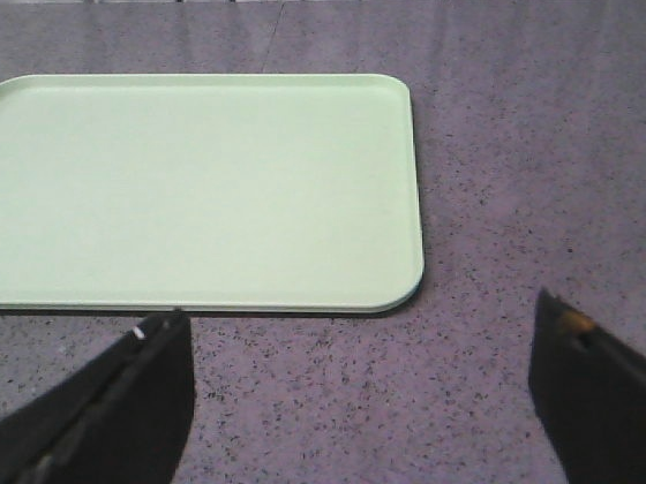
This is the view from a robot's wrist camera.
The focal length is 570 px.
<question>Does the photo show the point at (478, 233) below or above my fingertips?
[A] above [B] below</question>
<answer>A</answer>
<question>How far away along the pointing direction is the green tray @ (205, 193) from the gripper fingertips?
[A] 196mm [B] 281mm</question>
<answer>B</answer>
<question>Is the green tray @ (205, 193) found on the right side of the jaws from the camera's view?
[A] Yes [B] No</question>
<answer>B</answer>
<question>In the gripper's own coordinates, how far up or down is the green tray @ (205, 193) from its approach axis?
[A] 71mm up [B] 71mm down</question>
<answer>B</answer>
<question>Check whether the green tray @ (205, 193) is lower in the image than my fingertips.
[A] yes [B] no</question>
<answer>B</answer>
